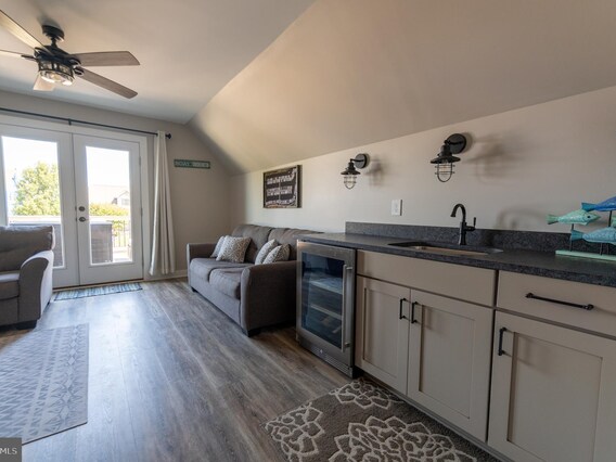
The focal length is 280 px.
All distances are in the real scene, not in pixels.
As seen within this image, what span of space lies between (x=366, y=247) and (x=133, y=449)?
159cm

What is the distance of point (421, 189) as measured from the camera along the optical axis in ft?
7.09

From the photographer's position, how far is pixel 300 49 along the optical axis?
81.8 inches

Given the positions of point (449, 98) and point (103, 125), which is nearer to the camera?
point (449, 98)

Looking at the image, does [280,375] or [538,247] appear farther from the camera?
[280,375]

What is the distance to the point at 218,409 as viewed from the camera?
5.15 ft

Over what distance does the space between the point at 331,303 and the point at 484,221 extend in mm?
1154

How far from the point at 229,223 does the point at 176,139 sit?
1.66 m

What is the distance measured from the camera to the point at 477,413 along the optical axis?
1.32m

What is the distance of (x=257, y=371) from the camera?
196 centimetres

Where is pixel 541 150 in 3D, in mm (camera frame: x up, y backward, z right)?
(451, -1617, 1294)

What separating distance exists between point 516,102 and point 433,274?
1129 mm

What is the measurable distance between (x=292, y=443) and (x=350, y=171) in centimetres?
202

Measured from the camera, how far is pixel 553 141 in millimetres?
1575

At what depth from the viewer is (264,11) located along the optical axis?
1.81 metres

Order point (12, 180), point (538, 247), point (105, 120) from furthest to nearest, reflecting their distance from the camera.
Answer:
1. point (105, 120)
2. point (12, 180)
3. point (538, 247)

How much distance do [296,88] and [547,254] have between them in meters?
2.14

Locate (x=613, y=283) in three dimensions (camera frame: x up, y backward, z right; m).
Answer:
(-0.17, -0.97, 1.00)

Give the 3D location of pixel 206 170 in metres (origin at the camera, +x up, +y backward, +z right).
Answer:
(1.05, -4.74, -1.78)

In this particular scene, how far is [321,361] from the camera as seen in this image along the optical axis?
2.13 metres

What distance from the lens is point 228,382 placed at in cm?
182

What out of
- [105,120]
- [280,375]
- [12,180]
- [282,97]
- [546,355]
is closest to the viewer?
[546,355]
